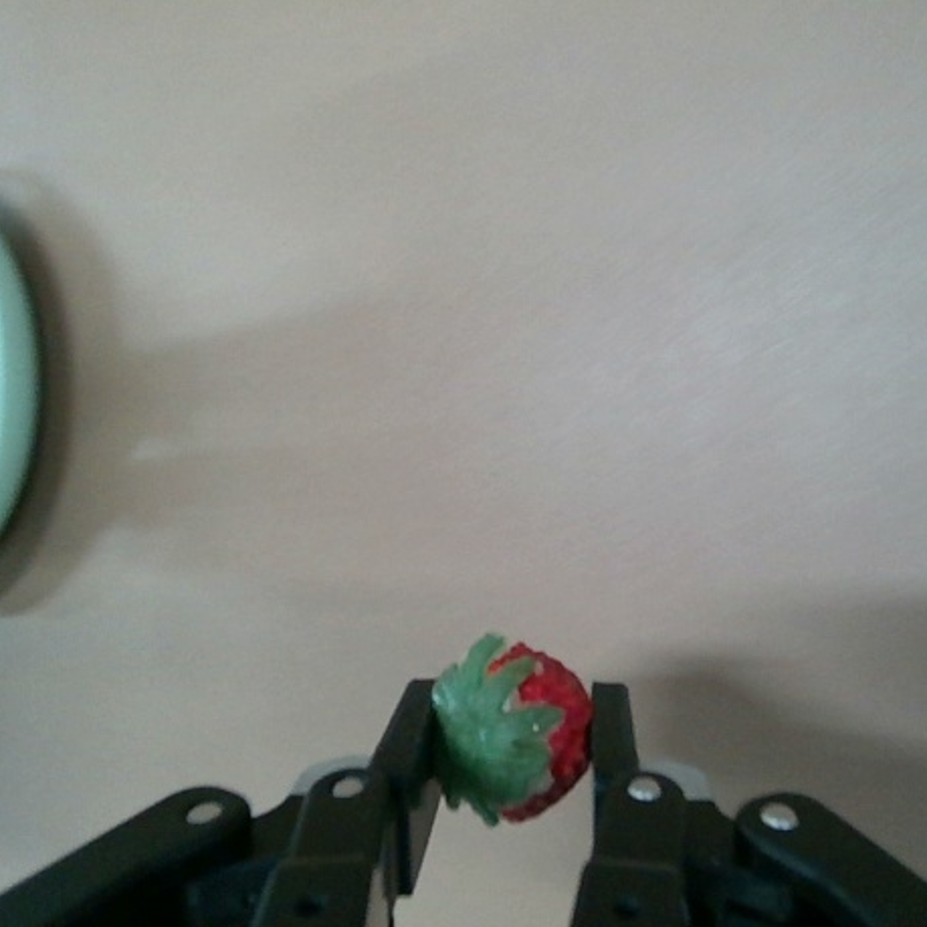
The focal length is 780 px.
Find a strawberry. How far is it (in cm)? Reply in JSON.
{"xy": [511, 709], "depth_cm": 13.7}
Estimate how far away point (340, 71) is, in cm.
25.2
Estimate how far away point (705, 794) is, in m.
0.164
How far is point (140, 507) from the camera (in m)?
0.290
